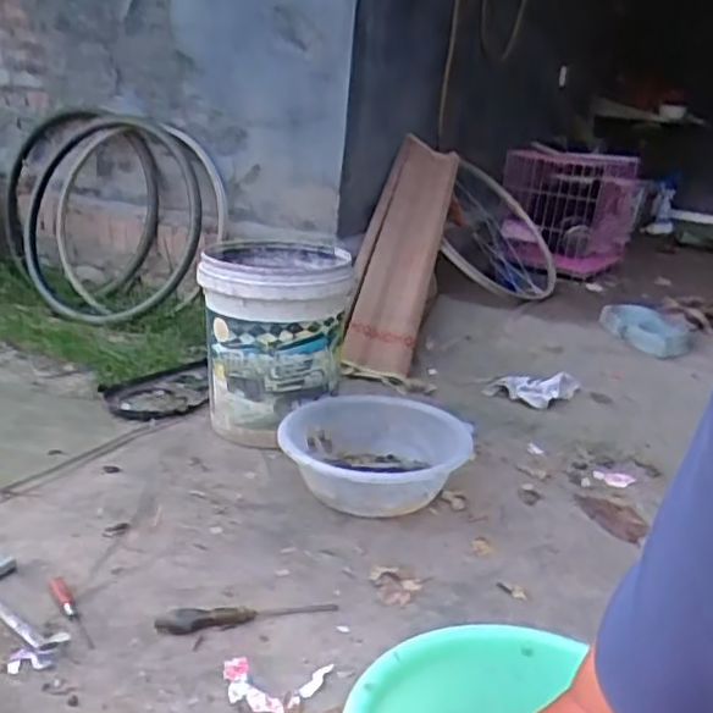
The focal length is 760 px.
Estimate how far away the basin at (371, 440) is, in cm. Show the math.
Endpoints: (276, 442), (473, 442)
Physical size: about 36.1 cm
Apparent size = 473 - 276 = 197 px
Distance from the camera = focal length * physical size / apparent size = 760 * 36.1 / 197 = 139.3 cm
